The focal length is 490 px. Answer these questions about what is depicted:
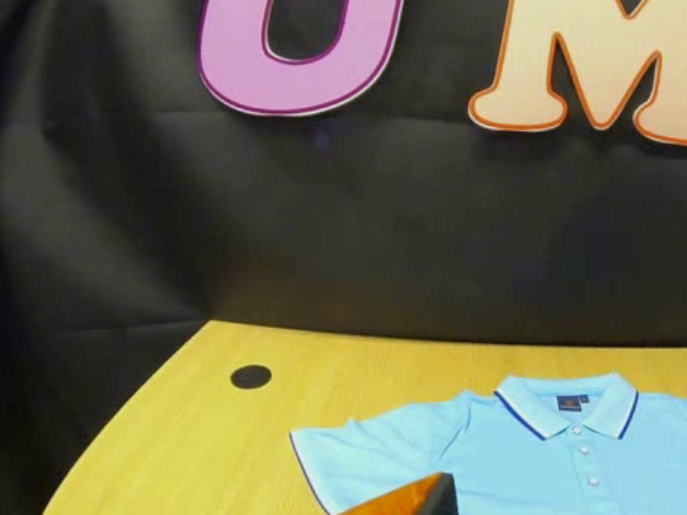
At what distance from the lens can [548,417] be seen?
44.9cm

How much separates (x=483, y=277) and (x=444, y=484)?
1.636ft

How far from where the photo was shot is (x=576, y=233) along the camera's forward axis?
0.544 meters

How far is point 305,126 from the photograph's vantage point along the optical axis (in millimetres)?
587

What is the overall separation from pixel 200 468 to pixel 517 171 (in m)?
0.505

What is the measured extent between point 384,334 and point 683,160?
480mm

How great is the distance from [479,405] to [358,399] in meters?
0.138

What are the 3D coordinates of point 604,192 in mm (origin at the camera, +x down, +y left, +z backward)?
(-94, -307, -514)

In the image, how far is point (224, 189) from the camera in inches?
25.57

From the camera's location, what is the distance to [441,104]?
53.3 cm

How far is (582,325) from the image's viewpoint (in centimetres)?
58.7

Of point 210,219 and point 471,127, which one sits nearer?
point 471,127

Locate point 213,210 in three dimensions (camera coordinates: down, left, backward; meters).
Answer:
(-0.072, 0.189, -0.666)

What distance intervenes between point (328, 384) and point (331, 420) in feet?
0.244

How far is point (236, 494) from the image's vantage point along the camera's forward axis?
0.389 m

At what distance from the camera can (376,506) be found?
119 millimetres

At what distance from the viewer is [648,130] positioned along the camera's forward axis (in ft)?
1.534

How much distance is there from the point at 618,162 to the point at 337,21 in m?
0.397

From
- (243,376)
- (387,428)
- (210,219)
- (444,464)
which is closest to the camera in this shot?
(444,464)

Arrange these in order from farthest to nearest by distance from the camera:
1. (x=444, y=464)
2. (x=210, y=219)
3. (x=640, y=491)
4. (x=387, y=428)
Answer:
1. (x=210, y=219)
2. (x=387, y=428)
3. (x=444, y=464)
4. (x=640, y=491)

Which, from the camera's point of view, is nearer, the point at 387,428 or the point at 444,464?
the point at 444,464

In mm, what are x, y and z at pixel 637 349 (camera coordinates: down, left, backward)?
(150, -401, -567)
